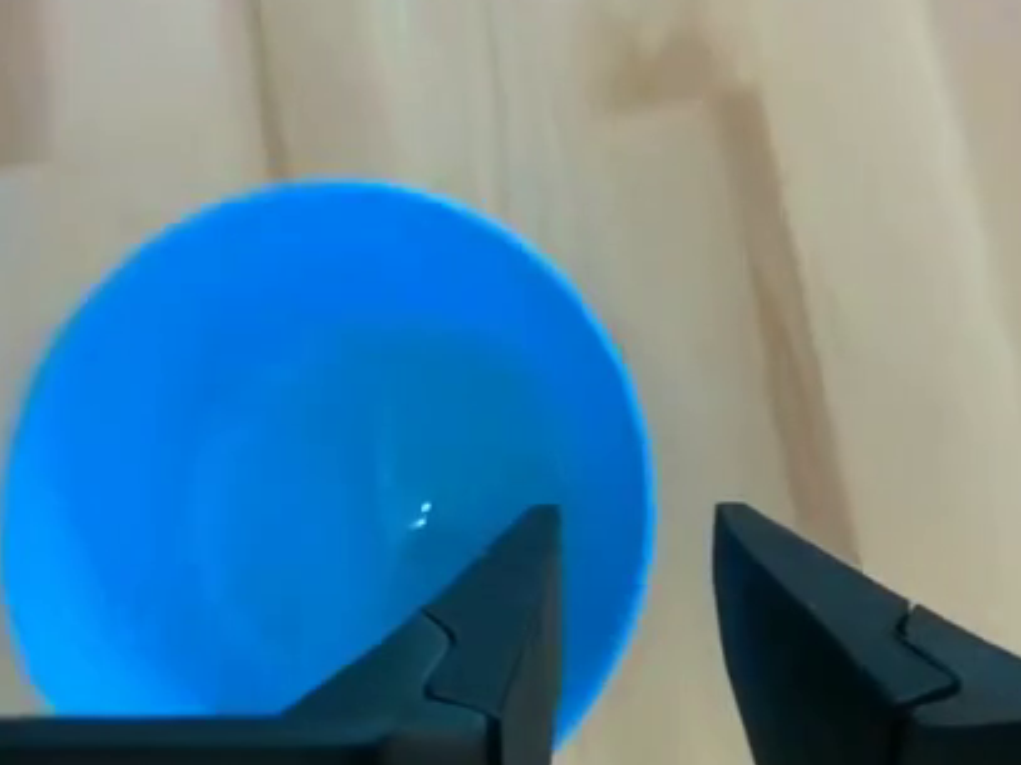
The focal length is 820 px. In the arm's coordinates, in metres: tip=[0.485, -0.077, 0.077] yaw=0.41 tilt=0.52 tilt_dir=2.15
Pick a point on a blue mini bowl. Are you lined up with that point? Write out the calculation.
Blue mini bowl: pixel (284, 440)
Where the gripper would land: (657, 545)
Offset right in the image ≈ -0.087 m
Offset up in the image ≈ 0.024 m
Image right, in the arm's axes = (cos(yaw), sin(yaw)) = (cos(0.41), sin(0.41)) = (0.917, 0.399)
Image up, in the arm's axes = (-sin(yaw), cos(yaw)) = (-0.399, 0.917)
Move = offset right × image right + offset up × image up = -0.087 × (0.917, 0.399) + 0.024 × (-0.399, 0.917) = (-0.089, -0.013) m
New position = tip + move = (0.485, -0.077) + (-0.089, -0.013) = (0.396, -0.090) m
Length of the move = √((-0.089)² + (-0.013)²) = 0.090 m
Lined up (within 0.02 m)? 0.090 ≥ 0.02, so no
